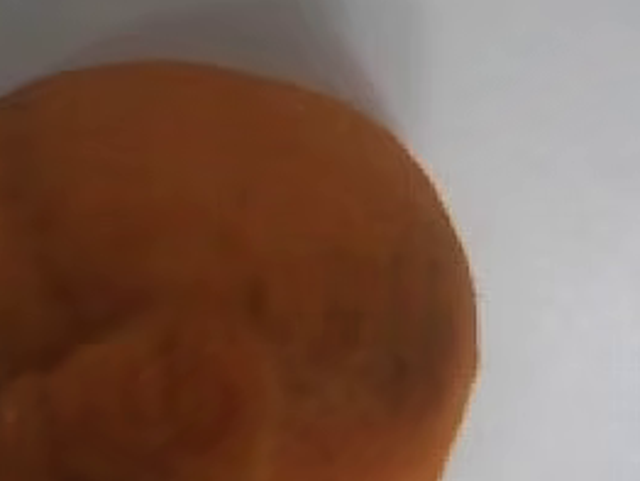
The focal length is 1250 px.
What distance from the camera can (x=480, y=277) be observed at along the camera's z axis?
18.7 centimetres

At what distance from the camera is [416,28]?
0.586 ft

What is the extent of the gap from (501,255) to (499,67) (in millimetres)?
27

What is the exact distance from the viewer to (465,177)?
184 mm

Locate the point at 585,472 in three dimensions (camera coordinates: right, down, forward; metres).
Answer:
(0.039, 0.035, 0.194)

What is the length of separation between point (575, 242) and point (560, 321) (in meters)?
0.012

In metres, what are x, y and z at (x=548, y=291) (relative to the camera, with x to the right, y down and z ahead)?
(0.033, 0.008, 0.188)

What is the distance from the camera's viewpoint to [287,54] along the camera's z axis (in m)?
0.178

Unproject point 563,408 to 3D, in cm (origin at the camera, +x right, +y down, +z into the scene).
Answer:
(3.5, 2.5, 19.2)

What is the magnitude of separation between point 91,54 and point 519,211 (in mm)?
65

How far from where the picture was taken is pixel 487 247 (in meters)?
0.186

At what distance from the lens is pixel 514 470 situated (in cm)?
19.3

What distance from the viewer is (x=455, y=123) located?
0.182 metres

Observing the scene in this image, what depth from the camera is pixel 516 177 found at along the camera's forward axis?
0.184m

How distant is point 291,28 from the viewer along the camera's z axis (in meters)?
0.177
